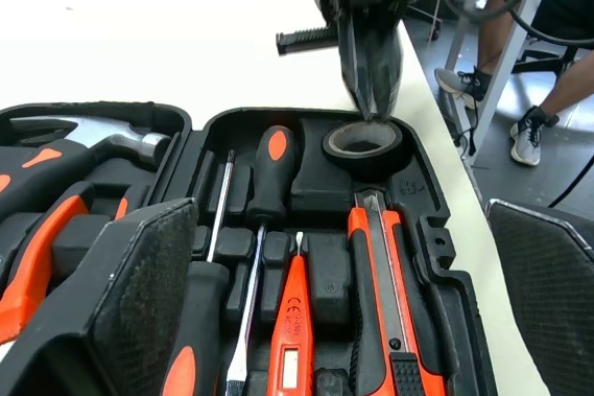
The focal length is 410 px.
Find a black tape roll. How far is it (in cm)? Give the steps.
Location: (396, 160)
Opposite edges: (331, 161), (402, 139)
Size in pixels = √((402 - 331)² + (161 - 139)²) = 74 px
Actual size ≈ 4.8 cm
Depth = focal length × actual size / size in pixels = 410 × 4.8 / 74 = 26.6 cm
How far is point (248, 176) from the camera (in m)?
0.24
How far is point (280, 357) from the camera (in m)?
0.16
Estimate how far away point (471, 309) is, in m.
0.18
